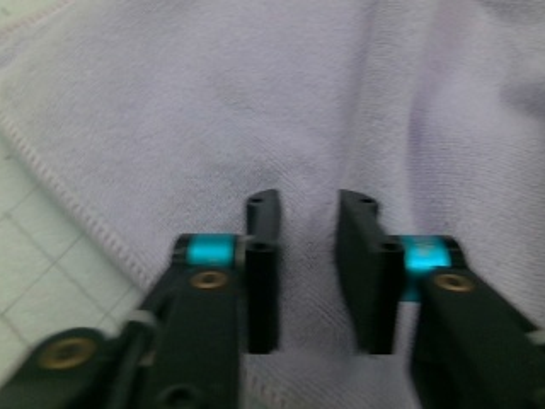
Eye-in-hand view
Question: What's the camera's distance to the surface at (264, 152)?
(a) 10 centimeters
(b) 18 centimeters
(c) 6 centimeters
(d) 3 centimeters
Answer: a

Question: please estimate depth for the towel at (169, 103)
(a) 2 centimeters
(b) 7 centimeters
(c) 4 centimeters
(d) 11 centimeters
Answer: d

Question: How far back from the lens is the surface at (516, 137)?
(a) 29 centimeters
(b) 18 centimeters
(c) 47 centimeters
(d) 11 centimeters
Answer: d

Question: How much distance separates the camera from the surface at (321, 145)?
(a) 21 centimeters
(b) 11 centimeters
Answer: b

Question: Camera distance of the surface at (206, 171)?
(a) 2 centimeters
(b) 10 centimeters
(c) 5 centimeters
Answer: b

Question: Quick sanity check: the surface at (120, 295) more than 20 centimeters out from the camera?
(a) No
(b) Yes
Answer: a

